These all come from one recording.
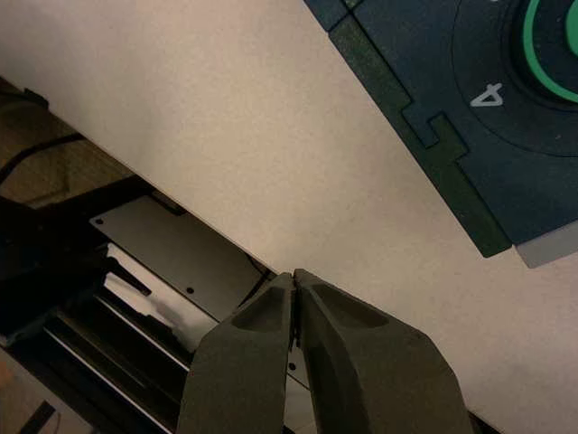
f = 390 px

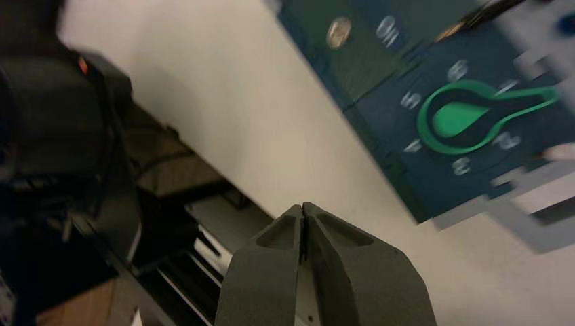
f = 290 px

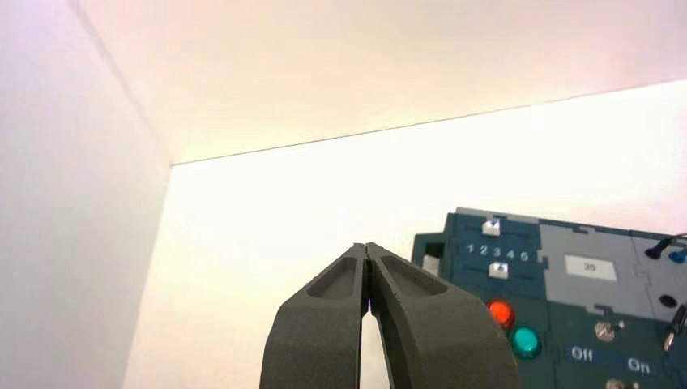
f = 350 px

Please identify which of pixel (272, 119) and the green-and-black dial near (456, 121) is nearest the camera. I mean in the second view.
Should be the green-and-black dial near (456, 121).

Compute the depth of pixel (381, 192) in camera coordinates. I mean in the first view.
Depth: 9.4 in.

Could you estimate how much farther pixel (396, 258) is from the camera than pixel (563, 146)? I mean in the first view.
Just about 5.1 in.

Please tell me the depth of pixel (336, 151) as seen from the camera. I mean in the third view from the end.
I'd say 9.5 in.

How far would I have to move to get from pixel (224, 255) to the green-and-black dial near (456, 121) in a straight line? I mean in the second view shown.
They're about 17.1 in apart.

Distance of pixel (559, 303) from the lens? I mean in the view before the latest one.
Around 9.7 in.

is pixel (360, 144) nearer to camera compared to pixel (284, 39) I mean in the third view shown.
no

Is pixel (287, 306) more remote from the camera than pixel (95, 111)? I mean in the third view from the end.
no

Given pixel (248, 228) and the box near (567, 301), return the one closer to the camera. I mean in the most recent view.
The box near (567, 301).

